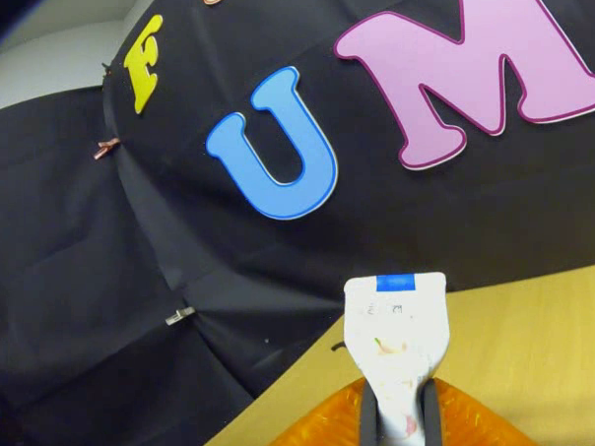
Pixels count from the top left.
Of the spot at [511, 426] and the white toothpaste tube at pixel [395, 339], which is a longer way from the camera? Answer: The white toothpaste tube at pixel [395, 339]
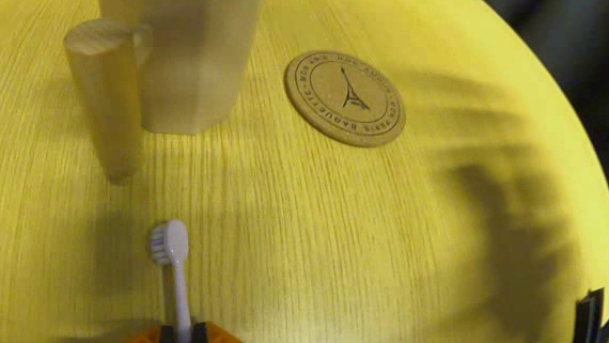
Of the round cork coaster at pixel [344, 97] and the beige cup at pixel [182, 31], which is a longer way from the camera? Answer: The round cork coaster
